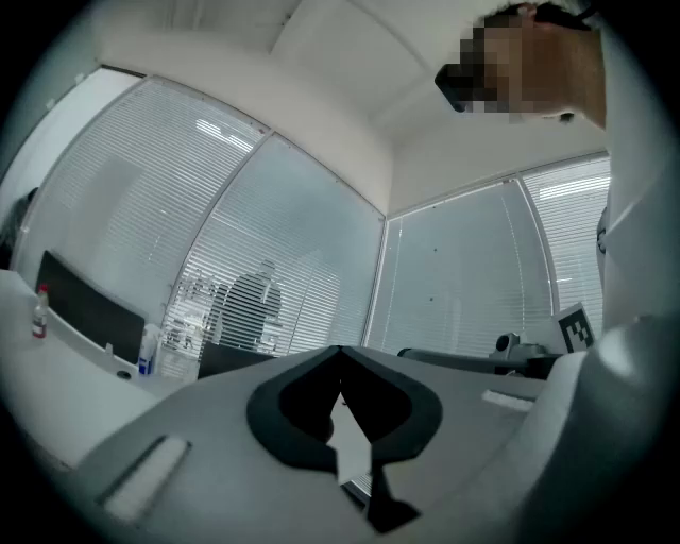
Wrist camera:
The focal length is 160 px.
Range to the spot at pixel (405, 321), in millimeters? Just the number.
980
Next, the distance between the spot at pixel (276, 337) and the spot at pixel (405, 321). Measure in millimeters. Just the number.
786
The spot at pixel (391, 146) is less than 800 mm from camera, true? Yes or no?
no
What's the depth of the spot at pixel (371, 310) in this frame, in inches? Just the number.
47.3
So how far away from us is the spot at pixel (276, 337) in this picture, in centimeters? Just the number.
78.2
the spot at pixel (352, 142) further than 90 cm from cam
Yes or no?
yes
